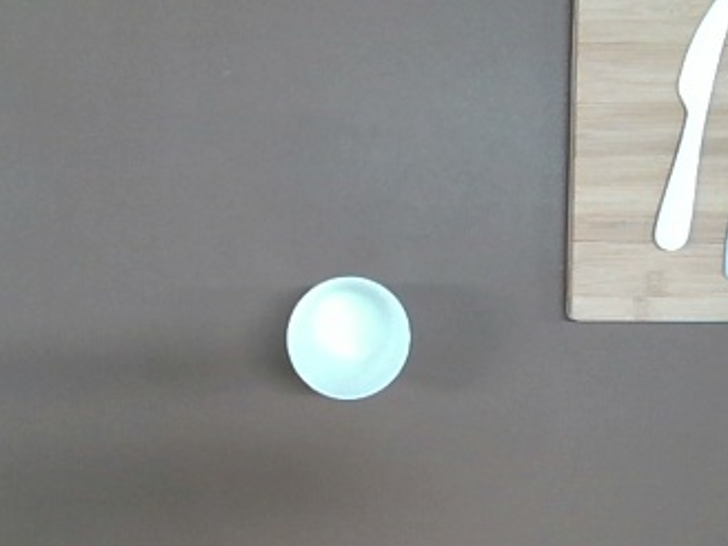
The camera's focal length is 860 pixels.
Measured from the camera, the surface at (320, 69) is 0.603 meters away.
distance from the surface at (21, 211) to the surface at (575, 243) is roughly 0.391 meters
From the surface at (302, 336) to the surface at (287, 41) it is 0.204 meters.
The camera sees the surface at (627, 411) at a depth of 0.611 meters.
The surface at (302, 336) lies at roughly 0.570 meters from the camera.
